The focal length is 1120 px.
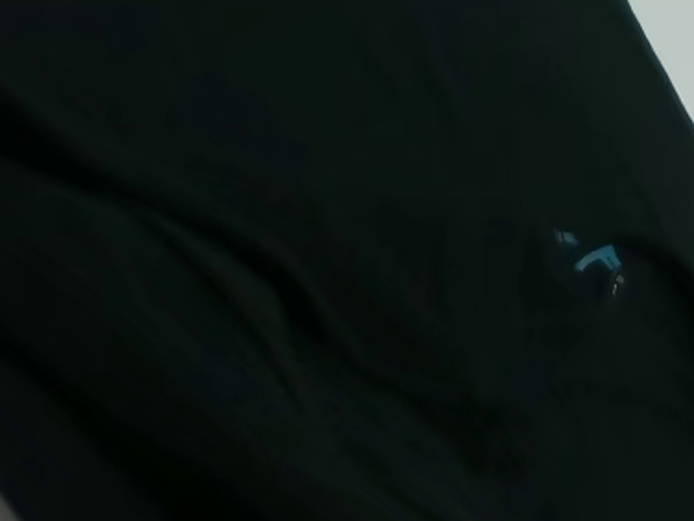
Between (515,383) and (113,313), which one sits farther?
(515,383)

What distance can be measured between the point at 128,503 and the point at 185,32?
0.525ft

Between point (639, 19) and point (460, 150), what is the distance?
0.337 meters

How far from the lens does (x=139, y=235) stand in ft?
0.833

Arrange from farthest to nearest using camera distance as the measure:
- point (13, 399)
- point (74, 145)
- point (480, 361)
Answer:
point (480, 361)
point (74, 145)
point (13, 399)

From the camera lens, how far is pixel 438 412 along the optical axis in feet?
1.004

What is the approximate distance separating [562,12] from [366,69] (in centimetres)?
19.6

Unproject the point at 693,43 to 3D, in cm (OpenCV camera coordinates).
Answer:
(23.0, -14.5, 75.1)

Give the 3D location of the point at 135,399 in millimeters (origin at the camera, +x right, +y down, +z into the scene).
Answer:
(-42, 28, 225)

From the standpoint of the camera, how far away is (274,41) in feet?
1.176

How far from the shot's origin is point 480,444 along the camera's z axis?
1.022 ft

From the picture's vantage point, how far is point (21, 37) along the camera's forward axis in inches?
10.78

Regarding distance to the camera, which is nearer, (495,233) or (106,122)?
(106,122)

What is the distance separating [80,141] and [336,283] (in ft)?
0.268

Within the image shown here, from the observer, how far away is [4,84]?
10.02 inches

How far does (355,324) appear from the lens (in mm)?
302

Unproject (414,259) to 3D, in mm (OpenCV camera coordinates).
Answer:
(20, 0, 341)

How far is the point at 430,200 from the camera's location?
1.208 feet

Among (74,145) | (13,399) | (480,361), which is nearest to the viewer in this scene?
(13,399)

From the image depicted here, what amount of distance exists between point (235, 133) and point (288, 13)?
2.81 inches

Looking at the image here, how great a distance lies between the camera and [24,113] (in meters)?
0.254

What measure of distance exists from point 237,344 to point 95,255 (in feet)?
0.132

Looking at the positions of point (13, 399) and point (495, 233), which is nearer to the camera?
point (13, 399)
